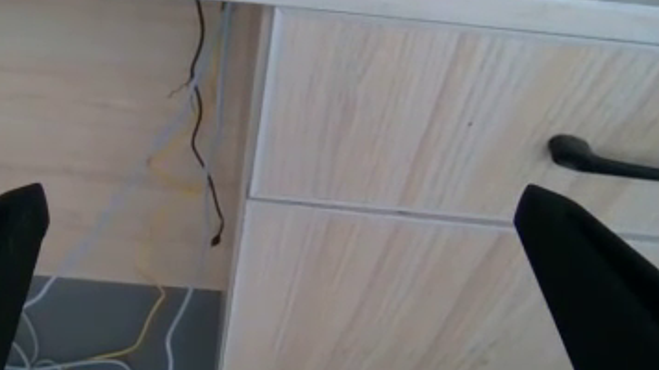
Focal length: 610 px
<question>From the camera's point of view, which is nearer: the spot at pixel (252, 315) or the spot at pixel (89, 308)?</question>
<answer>Looks like the spot at pixel (252, 315).</answer>
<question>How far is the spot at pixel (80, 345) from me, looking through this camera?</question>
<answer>113.9cm from the camera.</answer>
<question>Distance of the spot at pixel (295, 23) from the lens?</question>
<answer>Estimated at 27.6cm.</answer>
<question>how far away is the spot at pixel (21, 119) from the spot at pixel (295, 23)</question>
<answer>Around 80.8cm.</answer>
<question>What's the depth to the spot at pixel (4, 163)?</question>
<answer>Maybe 100.0cm.</answer>
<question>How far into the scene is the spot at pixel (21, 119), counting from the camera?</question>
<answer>Maybe 93.7cm.</answer>
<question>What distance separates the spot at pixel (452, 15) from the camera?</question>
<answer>Maybe 27.5cm.</answer>
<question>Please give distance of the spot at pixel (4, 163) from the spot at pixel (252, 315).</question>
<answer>Around 74.4cm, point to point.</answer>
